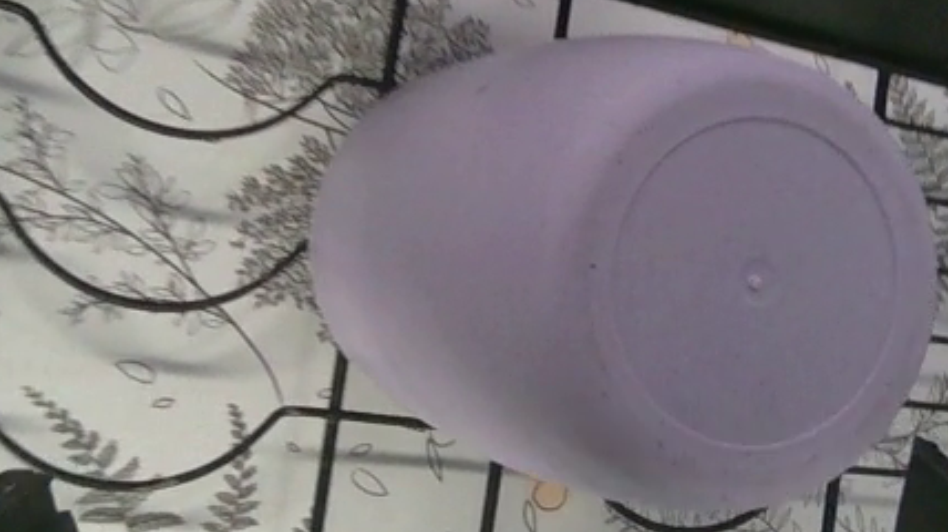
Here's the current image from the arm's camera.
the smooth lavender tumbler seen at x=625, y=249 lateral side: right
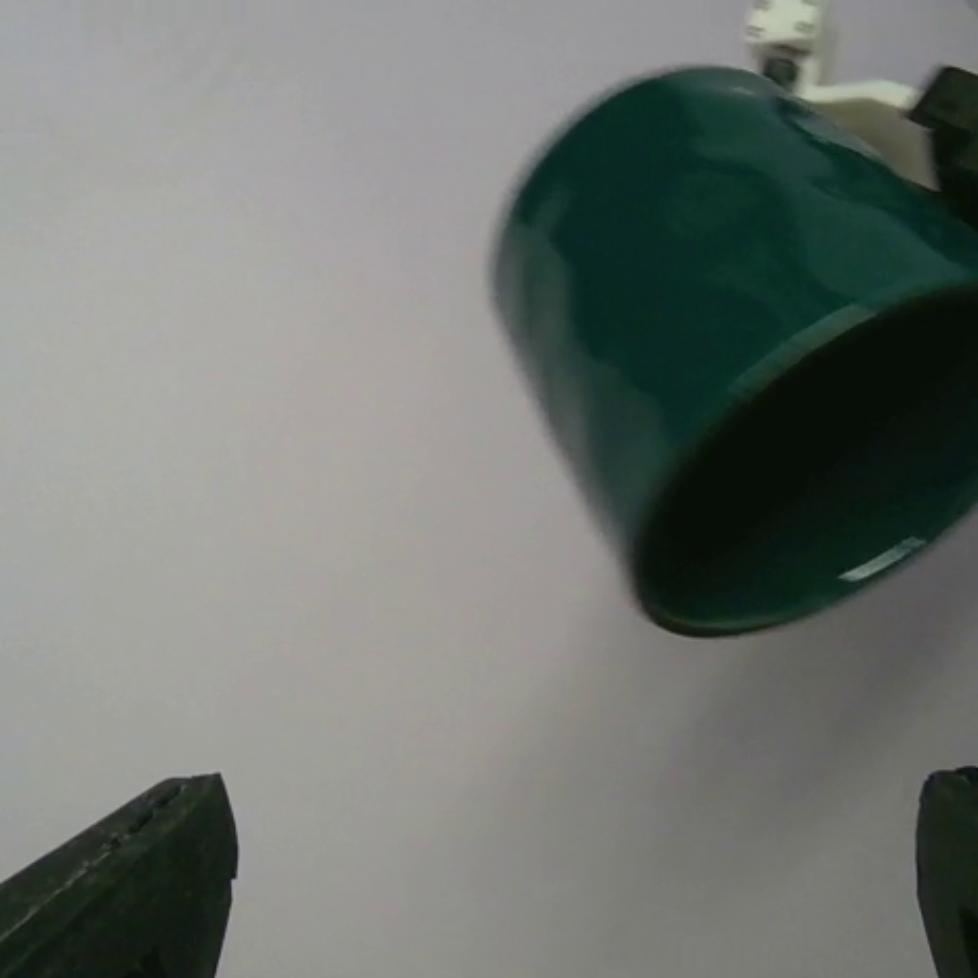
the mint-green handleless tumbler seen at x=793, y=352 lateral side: right
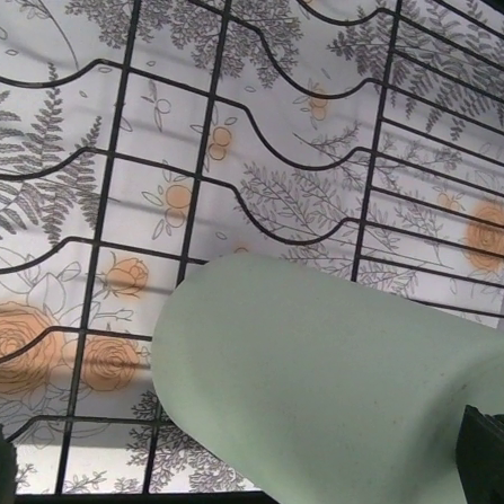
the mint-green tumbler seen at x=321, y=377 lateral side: right
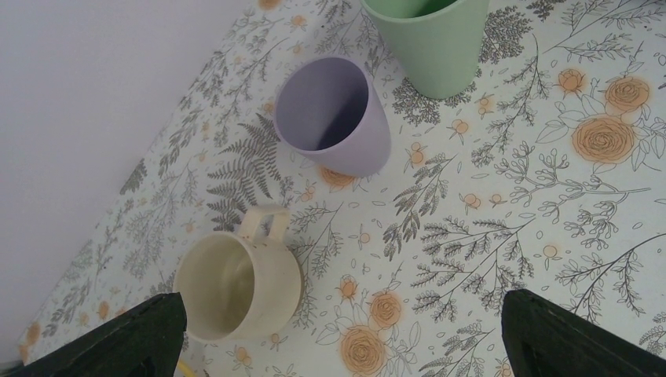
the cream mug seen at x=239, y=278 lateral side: left
